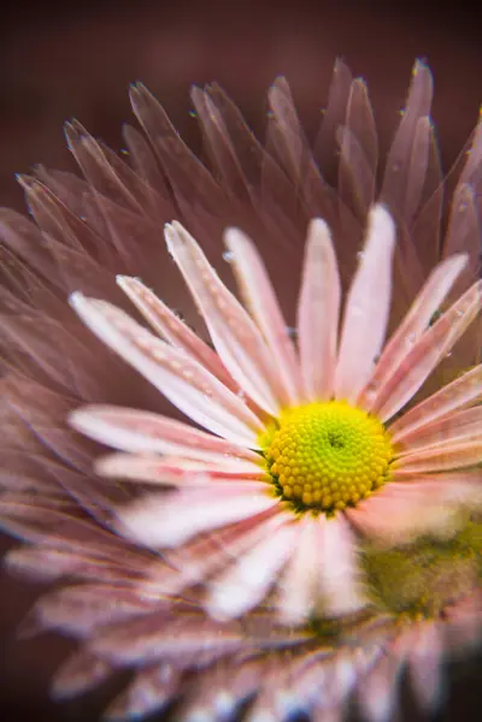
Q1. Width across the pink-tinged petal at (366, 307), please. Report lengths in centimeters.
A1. 0.5

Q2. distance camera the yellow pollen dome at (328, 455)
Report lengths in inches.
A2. 4.5

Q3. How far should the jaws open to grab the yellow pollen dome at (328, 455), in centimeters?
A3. 1.5

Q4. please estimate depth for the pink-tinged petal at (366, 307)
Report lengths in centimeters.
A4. 11.8

